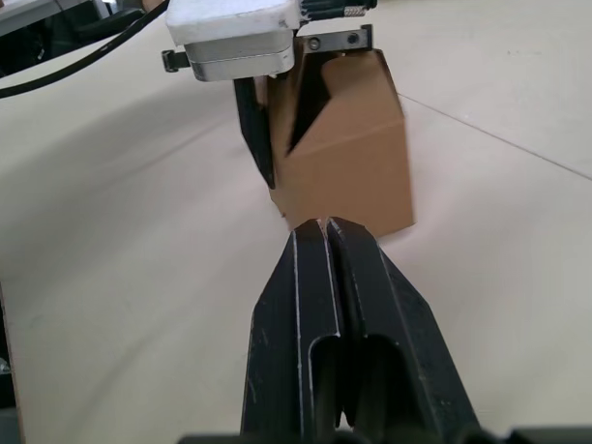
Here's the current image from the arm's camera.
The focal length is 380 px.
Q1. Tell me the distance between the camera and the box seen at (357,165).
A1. 0.174m

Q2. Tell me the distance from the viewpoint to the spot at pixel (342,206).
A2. 0.184m

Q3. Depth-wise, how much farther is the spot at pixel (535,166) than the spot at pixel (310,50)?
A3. 0.077m

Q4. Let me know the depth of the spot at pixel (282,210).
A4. 0.220m

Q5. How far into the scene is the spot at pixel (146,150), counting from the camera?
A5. 0.324m

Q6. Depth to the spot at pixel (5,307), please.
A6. 0.221m

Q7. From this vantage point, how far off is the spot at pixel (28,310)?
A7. 0.216m

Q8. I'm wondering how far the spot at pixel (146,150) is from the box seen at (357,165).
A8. 0.220m

